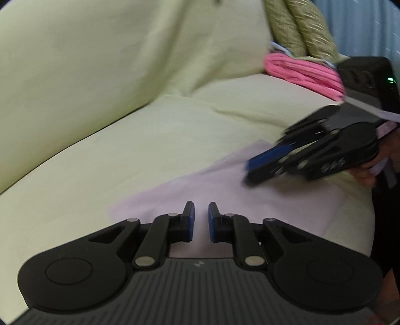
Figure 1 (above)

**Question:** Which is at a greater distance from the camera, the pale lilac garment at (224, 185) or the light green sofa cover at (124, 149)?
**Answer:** light green sofa cover

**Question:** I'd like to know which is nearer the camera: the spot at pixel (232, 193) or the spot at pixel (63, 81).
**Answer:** spot at pixel (232, 193)

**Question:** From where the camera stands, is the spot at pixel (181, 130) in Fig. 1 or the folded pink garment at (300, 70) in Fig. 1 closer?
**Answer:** spot at pixel (181, 130) in Fig. 1

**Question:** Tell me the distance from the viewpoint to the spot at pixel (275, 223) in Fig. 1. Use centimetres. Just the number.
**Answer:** 9

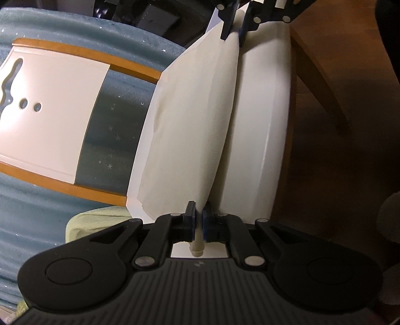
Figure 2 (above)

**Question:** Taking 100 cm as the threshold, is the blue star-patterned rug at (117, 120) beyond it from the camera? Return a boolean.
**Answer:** False

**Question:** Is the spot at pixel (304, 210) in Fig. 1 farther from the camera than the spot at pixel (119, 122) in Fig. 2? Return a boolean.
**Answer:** False

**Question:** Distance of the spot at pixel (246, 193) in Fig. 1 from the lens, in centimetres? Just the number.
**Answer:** 24

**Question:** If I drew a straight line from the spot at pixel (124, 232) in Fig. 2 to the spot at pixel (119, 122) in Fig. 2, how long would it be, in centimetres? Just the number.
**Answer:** 69

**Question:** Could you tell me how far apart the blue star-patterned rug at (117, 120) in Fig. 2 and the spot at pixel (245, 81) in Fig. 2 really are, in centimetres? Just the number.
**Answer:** 65

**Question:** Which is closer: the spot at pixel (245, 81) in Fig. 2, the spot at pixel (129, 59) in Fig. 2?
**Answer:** spot at pixel (245, 81) in Fig. 2

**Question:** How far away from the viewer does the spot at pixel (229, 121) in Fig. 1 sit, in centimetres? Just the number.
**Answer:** 41

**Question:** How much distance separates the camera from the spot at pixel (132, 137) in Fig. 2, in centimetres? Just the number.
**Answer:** 71

